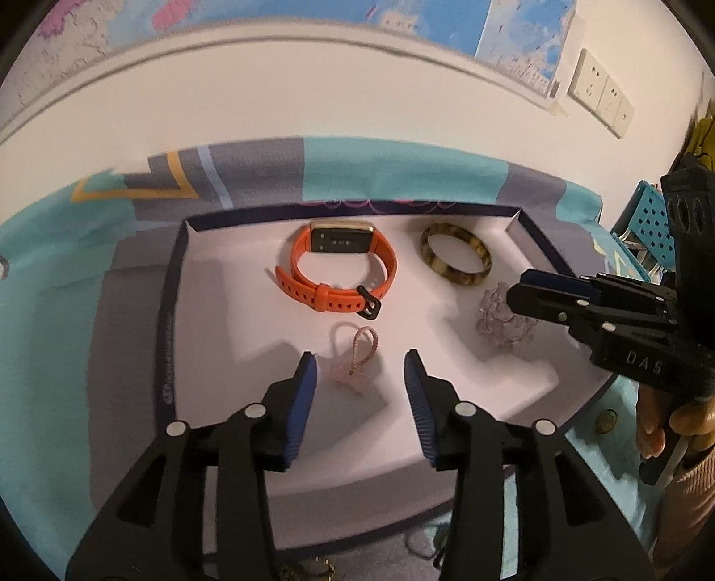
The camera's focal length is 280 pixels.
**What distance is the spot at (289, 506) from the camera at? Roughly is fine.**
approx. 9 centimetres

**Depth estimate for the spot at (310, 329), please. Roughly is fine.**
approx. 15 centimetres

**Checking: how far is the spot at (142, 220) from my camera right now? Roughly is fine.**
approx. 19 centimetres

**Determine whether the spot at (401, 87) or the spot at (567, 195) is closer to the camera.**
the spot at (401, 87)

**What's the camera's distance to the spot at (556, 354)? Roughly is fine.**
approx. 17 centimetres

